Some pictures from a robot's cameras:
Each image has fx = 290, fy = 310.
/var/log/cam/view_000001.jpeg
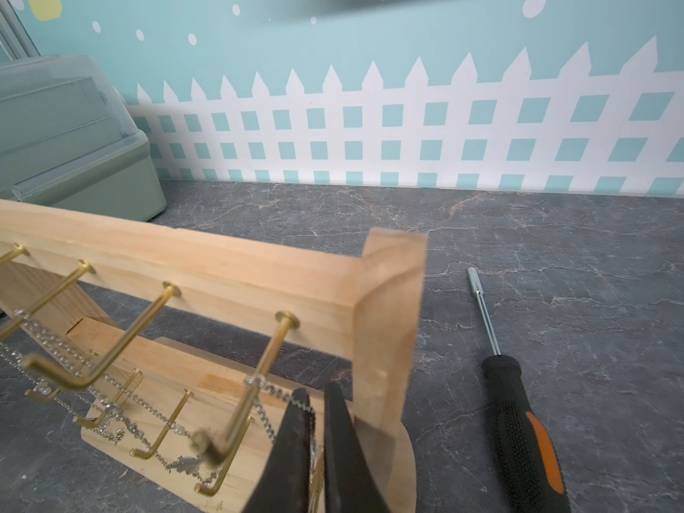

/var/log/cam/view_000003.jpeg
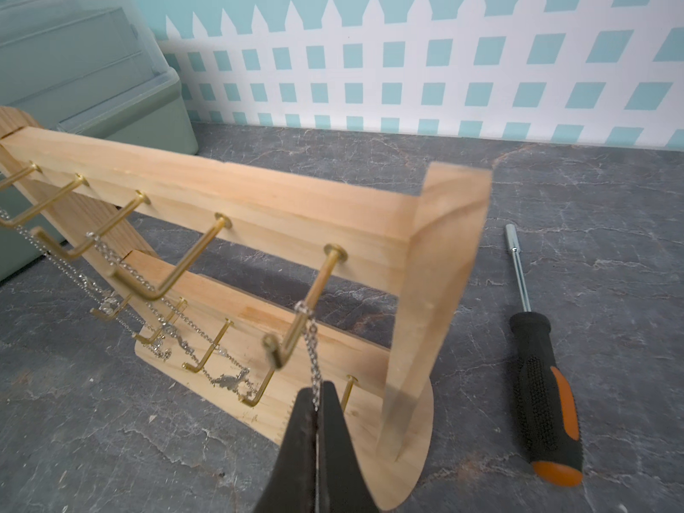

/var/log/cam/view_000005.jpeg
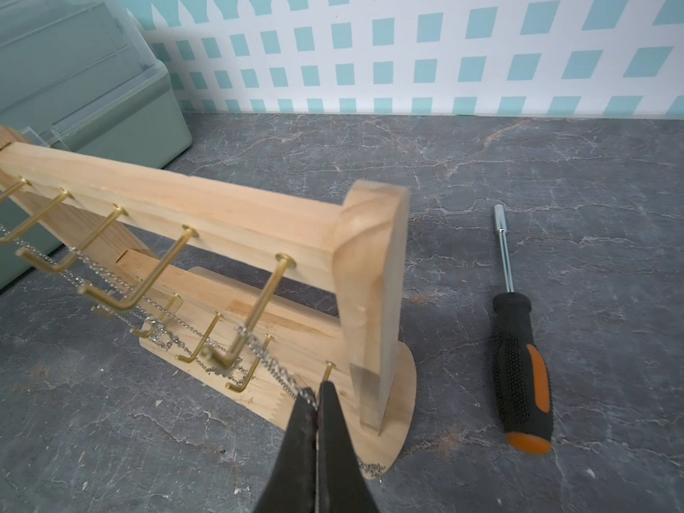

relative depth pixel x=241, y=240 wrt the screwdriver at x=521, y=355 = -118 mm
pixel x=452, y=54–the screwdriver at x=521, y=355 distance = 382 mm
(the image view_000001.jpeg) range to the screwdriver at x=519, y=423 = 195 mm
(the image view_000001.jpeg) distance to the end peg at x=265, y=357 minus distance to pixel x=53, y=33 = -378 mm
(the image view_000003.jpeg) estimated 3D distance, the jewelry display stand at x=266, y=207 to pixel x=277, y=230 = 8 mm
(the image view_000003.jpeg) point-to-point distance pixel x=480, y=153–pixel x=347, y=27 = 251 mm
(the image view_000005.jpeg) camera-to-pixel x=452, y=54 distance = 408 mm
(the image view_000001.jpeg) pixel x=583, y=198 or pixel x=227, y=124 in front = pixel x=583, y=198
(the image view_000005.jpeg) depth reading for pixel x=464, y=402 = 218 mm
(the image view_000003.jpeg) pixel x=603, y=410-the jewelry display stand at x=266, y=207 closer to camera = the jewelry display stand at x=266, y=207
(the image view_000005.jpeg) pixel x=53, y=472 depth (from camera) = 213 mm
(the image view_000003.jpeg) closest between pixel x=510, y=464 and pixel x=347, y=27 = pixel x=510, y=464
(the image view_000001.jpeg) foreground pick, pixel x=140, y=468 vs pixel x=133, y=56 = pixel x=140, y=468
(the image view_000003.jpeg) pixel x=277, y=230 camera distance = 84 mm
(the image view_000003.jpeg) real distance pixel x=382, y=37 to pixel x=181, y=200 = 430 mm
